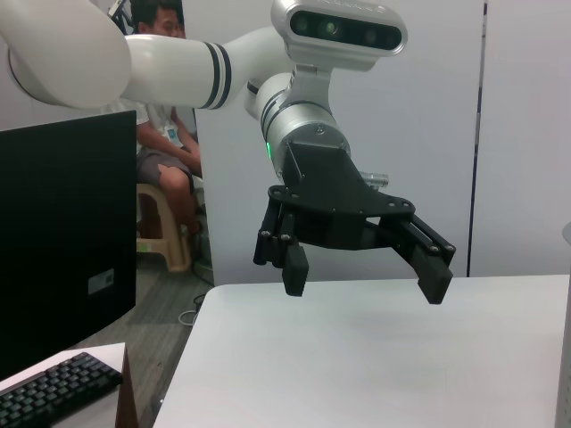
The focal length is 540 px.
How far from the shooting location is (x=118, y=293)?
92.6 cm

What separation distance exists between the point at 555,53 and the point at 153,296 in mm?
2041

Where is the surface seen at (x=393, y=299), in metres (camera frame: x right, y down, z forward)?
(0.137, 0.109, 0.721)

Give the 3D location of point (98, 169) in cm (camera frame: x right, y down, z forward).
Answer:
(-28.2, -7.0, 79.8)

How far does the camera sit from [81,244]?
0.81 metres

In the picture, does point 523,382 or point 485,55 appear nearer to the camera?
point 523,382

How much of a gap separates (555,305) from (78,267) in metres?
0.67

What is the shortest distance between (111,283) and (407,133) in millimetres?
532

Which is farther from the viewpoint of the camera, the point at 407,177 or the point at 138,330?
the point at 138,330

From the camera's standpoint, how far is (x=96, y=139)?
77.5 centimetres

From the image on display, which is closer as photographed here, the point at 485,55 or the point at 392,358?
the point at 392,358

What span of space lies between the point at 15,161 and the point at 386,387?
51.5 centimetres

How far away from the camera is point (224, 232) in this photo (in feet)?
2.71

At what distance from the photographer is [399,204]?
36.2 centimetres

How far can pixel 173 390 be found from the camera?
565 millimetres

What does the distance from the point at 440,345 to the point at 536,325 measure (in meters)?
0.12

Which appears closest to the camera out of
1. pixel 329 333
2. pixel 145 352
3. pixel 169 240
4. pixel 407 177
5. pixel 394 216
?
pixel 394 216

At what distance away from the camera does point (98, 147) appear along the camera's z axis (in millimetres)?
783

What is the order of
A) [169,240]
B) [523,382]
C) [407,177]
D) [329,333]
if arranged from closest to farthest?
[523,382] → [329,333] → [407,177] → [169,240]

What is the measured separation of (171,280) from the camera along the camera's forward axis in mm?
2549

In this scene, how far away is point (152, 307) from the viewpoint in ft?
7.60

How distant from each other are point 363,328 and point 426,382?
0.385ft

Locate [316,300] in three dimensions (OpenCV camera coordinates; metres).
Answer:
(0.034, 0.112, 0.729)
